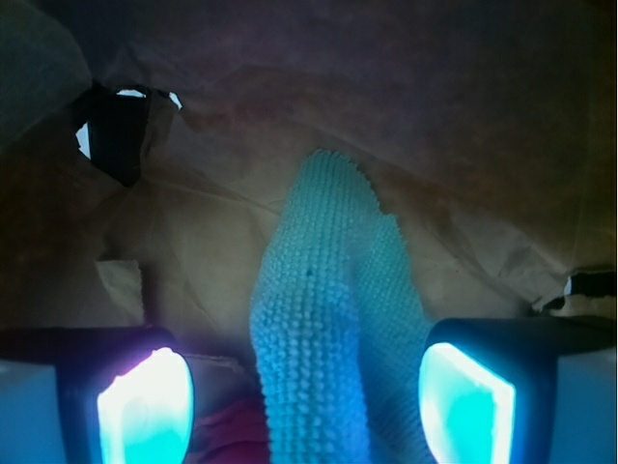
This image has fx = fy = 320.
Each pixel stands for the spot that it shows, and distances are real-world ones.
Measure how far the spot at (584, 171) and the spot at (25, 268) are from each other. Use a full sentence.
distance from the spot at (584, 171) to the spot at (25, 268) is roughly 16.5 centimetres
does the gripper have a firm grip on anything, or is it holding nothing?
nothing gripped, as far as i can see
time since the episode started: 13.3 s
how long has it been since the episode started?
13.3 seconds
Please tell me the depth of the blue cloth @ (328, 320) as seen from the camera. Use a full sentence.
The distance between the lens and the blue cloth @ (328, 320) is 6.5 centimetres.
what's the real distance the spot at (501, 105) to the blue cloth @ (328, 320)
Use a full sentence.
Going straight from the spot at (501, 105) to the blue cloth @ (328, 320) covers 6.5 centimetres.
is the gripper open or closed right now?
it's open, with a wide gap between the two fingers.
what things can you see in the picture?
there's a textured blue cloth, something dark red, crumpled brown paper with holes torn in it, and two glowing gripper fingers.
